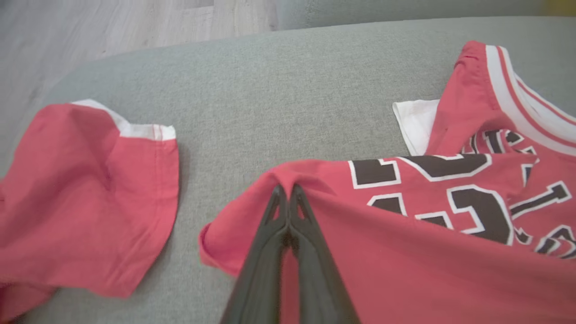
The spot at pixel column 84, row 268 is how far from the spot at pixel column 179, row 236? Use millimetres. Roughly 59 mm.
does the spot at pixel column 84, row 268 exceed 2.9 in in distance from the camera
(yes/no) yes
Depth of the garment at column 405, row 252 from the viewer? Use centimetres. Close to 12.4 cm.
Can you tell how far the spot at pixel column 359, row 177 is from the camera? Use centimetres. Close to 14.5 cm.
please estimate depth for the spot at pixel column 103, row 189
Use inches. Around 6.5 in.
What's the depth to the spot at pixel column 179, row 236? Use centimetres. The camera is 16.9 cm from the spot at pixel column 179, row 236.
